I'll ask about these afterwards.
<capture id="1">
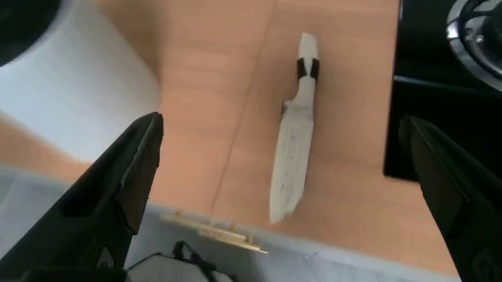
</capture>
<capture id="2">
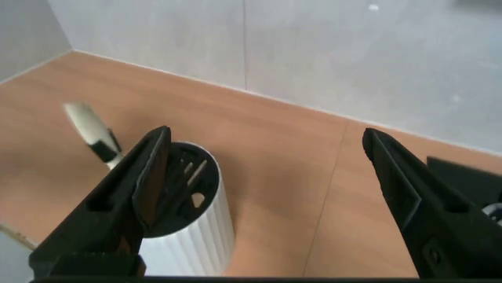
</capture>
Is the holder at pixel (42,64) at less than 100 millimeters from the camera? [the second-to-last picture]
No.

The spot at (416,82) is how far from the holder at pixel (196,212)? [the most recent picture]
545 millimeters.

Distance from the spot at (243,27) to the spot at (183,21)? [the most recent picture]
187 millimeters.

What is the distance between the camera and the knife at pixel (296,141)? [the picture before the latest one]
400 millimeters.

